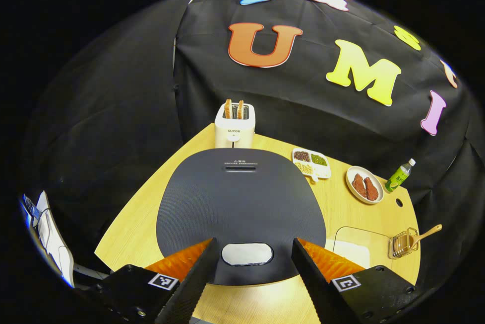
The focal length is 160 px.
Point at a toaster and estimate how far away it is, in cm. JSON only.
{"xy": [234, 125], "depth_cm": 39.4}
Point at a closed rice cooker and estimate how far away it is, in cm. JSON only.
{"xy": [241, 205], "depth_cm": 20.0}
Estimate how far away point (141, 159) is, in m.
0.65
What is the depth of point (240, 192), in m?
0.21
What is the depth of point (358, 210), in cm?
44.7
